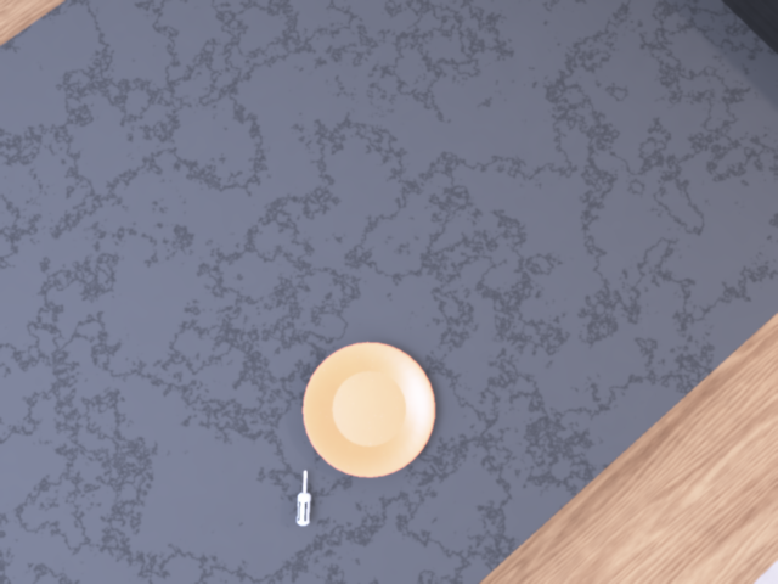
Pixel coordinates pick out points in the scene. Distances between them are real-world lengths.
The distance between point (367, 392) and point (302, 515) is 193 mm.
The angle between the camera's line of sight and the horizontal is 80 degrees.
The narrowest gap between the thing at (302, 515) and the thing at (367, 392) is 31 mm.
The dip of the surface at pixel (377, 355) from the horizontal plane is 16 degrees.
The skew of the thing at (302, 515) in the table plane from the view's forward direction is 3 degrees.
